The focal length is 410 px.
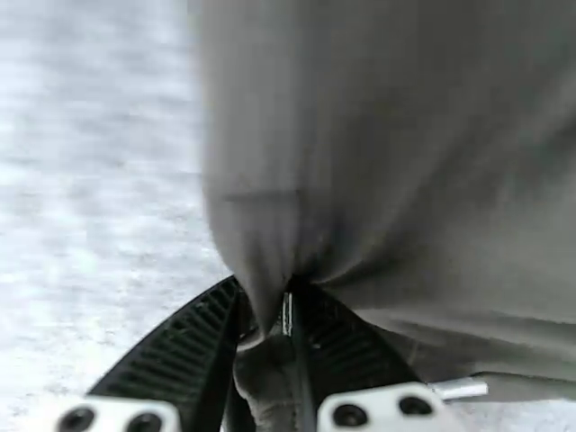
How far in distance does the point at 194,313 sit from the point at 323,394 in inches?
1.58

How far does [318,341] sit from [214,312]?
0.093 ft

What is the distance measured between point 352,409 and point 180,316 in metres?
0.05

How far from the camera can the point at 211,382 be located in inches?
3.48

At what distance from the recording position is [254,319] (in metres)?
0.13

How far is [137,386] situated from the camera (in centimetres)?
8.2

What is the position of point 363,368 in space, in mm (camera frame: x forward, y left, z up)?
(86, -18, -33)

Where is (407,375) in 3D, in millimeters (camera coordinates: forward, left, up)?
(84, -26, -33)

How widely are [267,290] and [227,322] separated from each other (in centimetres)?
2.4

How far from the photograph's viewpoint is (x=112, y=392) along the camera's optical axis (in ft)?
0.26

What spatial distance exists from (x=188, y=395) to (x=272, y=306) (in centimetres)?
4.9

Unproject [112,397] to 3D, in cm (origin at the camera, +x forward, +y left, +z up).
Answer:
(8.0, 3.2, -3.6)

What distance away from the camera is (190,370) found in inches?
3.42

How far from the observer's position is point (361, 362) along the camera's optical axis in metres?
0.09

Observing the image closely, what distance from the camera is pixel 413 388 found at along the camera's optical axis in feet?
0.26

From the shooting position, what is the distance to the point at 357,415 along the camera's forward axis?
7.4 cm

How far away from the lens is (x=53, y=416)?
7.2 cm

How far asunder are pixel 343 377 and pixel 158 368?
0.04 meters
